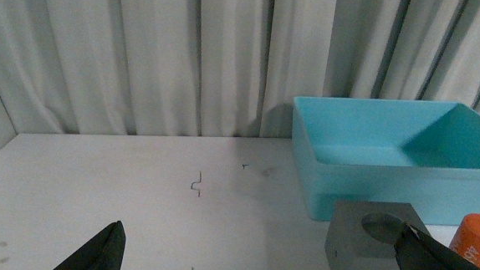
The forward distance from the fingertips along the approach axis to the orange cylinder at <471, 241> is 18.3 centimeters.
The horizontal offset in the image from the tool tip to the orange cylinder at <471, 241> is 25.8 centimeters to the right.
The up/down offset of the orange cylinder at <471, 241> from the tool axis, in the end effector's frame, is 18.9 centimeters down.
